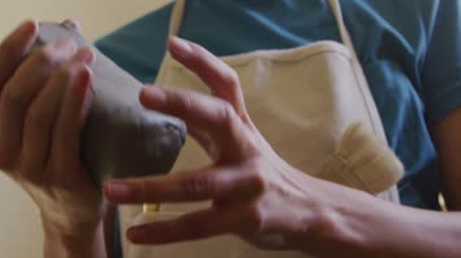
Q: How far from the camera would you say the clay object is, in cm? No need to be exact. Answer in JSON.
A: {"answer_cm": 78}
